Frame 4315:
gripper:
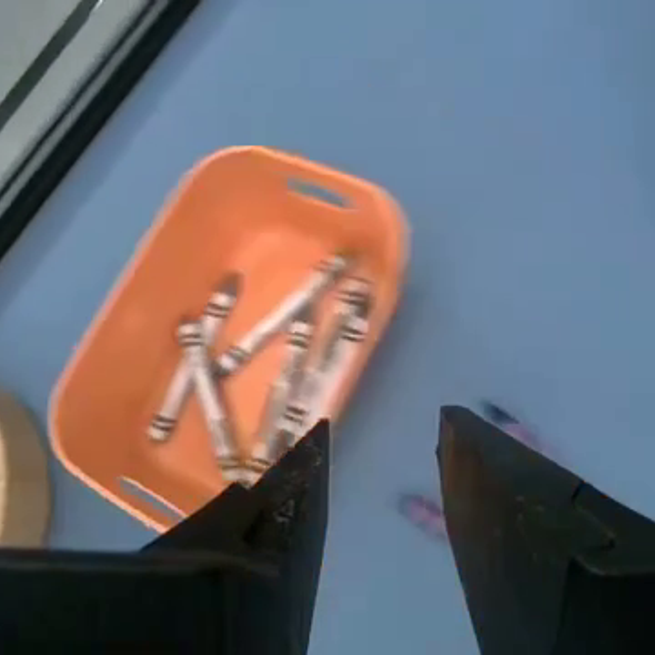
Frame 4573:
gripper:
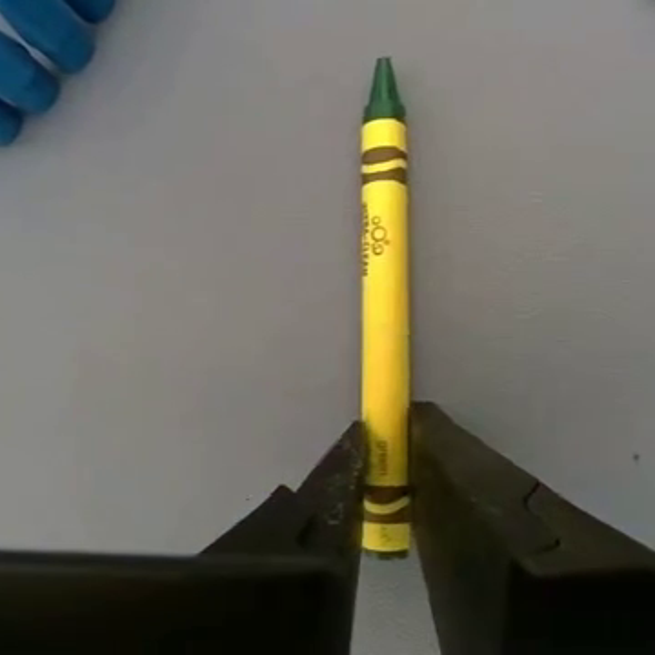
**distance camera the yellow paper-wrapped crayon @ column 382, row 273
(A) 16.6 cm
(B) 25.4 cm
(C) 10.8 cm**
C

